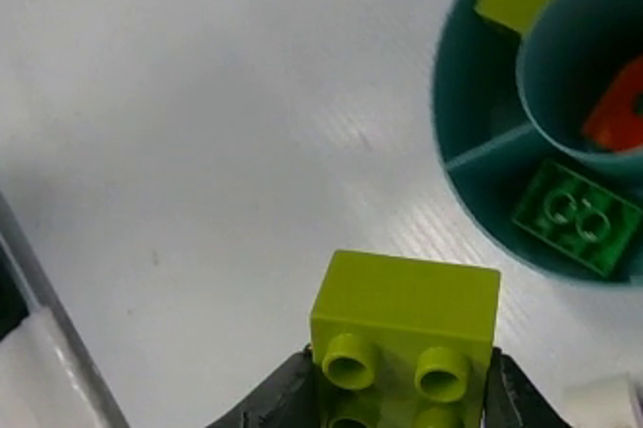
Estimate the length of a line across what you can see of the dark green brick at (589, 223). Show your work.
True size ≈ 4.9 cm
Edges: (528, 187), (626, 246)
Apparent size = √((626 - 528)² + (246 - 187)²) = 114 px
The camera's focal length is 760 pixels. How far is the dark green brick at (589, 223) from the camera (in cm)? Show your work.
Depth = focal length × true size / apparent size = 760 × 4.9 / 114 = 32.7 cm
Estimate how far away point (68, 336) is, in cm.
50.8
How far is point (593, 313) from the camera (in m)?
0.367
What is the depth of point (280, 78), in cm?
43.7
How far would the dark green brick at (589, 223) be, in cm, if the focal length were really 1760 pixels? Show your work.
Depth = focal length × true size / apparent size = 1760 × 4.9 / 114 = 75.6 cm
